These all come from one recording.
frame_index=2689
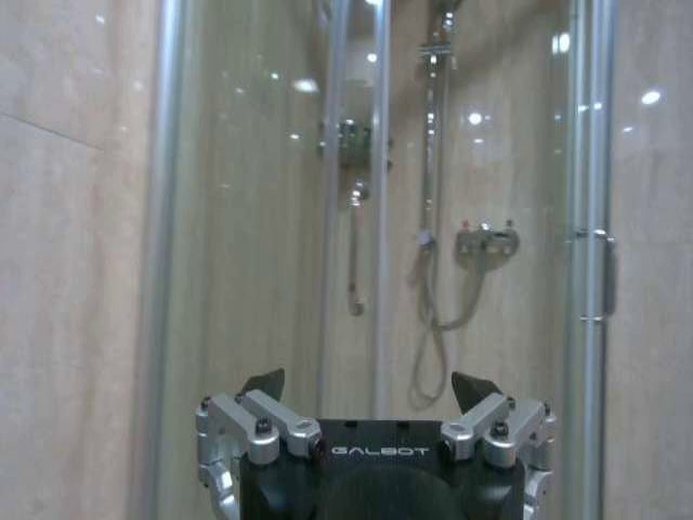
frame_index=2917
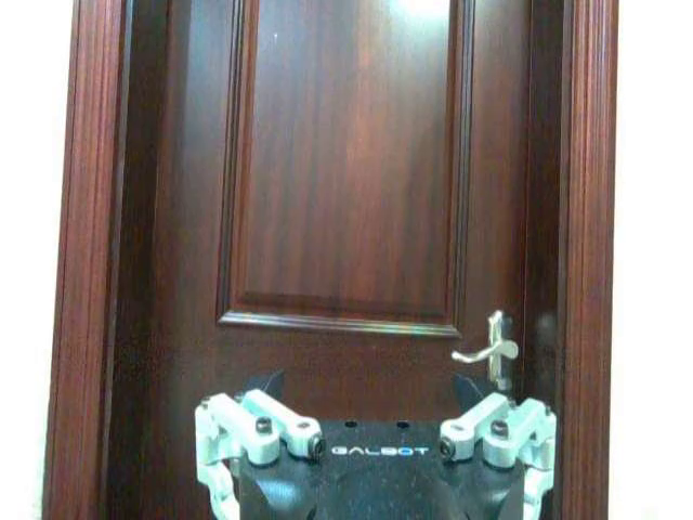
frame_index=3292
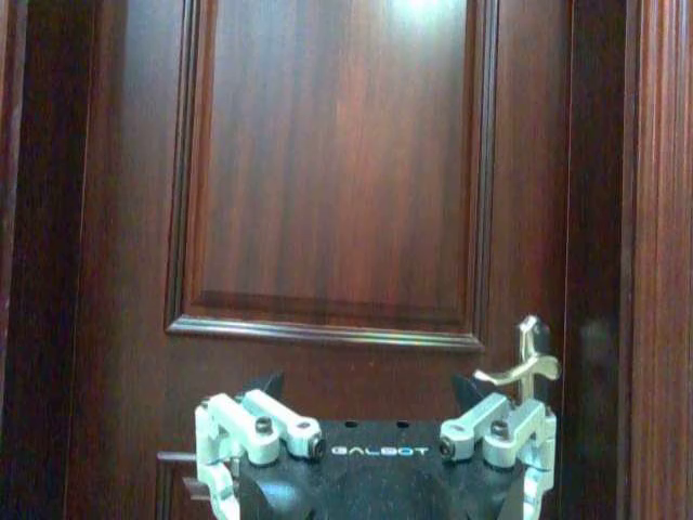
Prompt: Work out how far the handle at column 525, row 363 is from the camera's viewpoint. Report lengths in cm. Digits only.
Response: 45.3

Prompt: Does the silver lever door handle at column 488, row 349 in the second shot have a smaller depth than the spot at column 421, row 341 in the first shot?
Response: Yes

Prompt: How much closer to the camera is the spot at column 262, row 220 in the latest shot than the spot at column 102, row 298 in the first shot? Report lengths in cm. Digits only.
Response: 11.3

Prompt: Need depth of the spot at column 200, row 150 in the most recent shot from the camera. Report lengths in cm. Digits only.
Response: 48.1

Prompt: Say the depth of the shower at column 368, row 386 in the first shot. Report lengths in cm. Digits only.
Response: 57.0

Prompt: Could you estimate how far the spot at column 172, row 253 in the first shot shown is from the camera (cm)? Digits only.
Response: 64.5

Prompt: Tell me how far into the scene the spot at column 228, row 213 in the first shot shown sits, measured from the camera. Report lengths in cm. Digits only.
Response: 54.3

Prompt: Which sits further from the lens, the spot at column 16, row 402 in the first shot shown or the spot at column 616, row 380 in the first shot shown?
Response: spot at column 616, row 380 in the first shot shown

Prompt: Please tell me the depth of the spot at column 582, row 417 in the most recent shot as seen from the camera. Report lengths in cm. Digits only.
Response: 45.4

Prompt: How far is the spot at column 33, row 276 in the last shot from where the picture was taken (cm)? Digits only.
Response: 39.6

